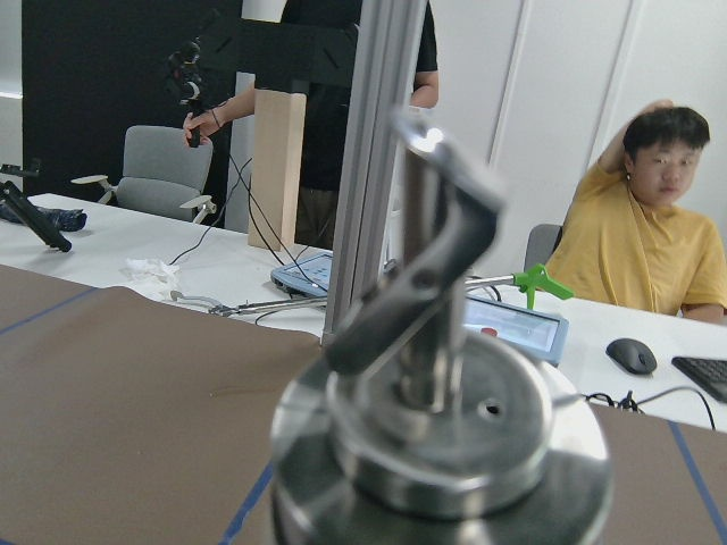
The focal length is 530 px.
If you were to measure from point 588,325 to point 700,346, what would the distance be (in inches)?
8.84

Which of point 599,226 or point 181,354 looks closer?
point 181,354

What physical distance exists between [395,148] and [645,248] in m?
1.171

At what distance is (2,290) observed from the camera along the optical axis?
0.749m

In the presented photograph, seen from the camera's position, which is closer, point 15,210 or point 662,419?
point 662,419

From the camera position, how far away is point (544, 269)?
43.85 inches

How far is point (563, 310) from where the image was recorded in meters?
1.204

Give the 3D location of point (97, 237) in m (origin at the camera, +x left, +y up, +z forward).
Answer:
(0.667, 0.082, 1.309)

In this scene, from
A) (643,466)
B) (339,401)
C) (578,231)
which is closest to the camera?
(339,401)

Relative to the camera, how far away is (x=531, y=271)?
1.117 m

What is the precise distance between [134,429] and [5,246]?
0.919 m

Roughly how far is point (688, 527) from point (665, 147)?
1211mm

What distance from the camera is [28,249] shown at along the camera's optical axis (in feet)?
3.871

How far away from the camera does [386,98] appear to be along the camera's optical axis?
572 mm

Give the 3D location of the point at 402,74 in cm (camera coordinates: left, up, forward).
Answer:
(-4.0, 21.0, 56.1)

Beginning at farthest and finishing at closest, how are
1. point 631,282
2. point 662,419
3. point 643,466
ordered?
1. point 631,282
2. point 662,419
3. point 643,466

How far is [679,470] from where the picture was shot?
1.778 feet

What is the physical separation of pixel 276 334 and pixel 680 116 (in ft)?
4.171

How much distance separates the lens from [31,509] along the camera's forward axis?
401 millimetres

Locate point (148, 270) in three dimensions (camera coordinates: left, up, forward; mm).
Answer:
(460, 0, 1116)

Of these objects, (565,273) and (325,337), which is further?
(565,273)

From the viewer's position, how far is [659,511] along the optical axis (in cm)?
48.1

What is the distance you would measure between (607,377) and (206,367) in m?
0.690
